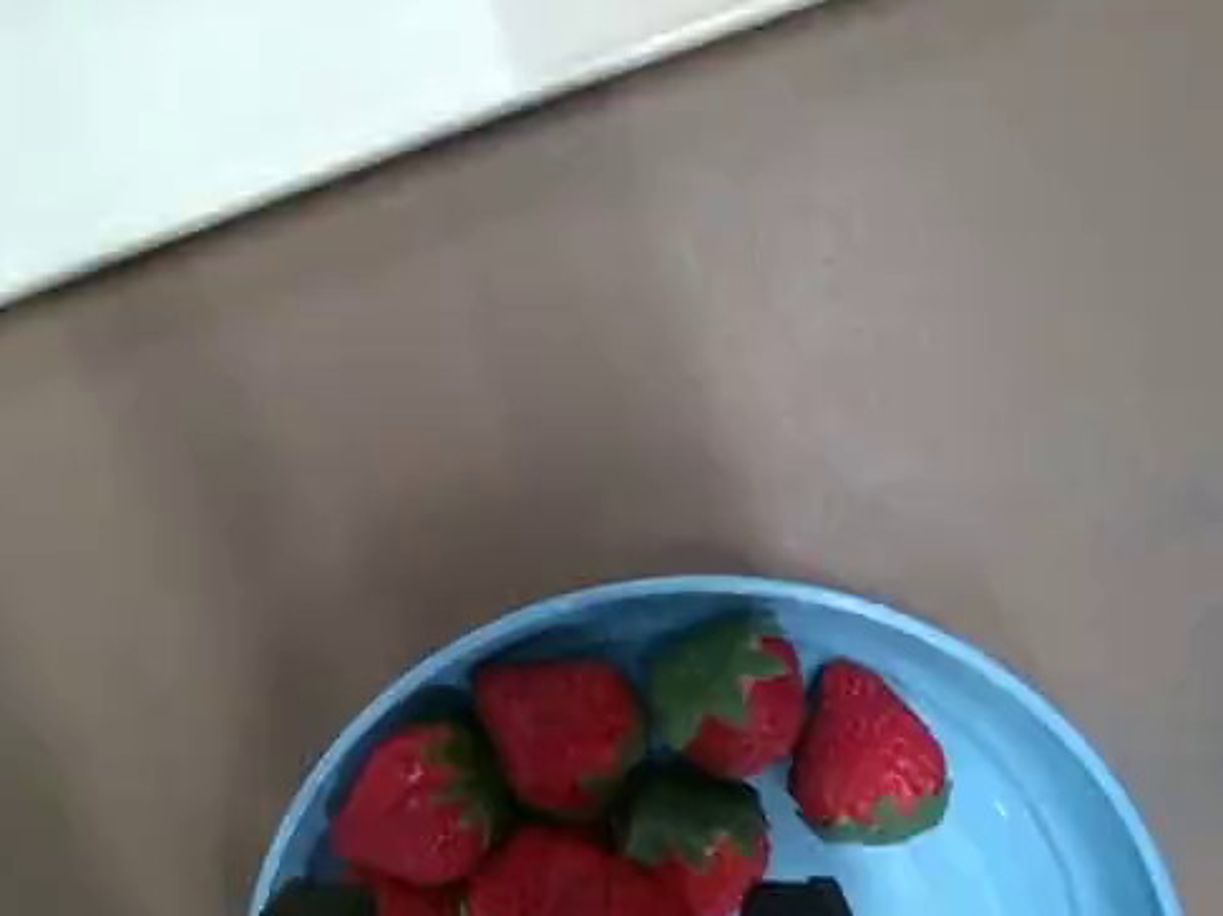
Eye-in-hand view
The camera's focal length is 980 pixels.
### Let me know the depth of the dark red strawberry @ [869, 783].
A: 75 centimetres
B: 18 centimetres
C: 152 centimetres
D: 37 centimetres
B: 18 centimetres

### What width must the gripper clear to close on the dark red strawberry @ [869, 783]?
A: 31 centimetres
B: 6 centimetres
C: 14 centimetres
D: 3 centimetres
D: 3 centimetres

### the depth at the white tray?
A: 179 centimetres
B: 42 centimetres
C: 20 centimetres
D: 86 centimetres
C: 20 centimetres

